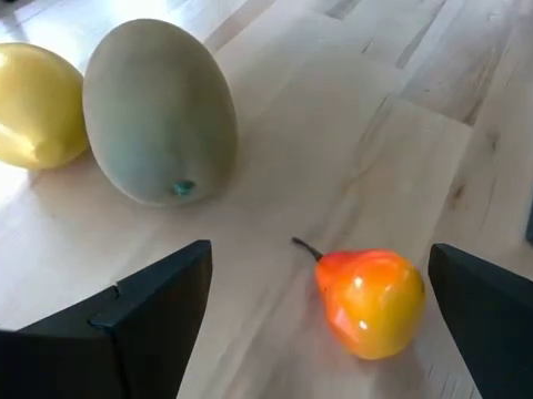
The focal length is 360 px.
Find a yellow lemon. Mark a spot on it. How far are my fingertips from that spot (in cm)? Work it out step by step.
Where the fingertips would meet: pixel (323, 265), depth ≈ 11.0 cm
Yellow lemon: pixel (17, 94), depth ≈ 12.0 cm
Ahead = object depth − fingertip depth = 12.0 − 11.0 = 1.0 cm
Right of the fingertips ≈ -10.2 cm
Down from the fingertips ≈ -5.5 cm
Distance = √(ahead² + right² + down²) = √(1.0² + (-10.2)² + (-5.5)²) = 11.6 cm
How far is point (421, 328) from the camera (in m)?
0.118
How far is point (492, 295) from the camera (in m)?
0.078
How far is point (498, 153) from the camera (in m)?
0.162
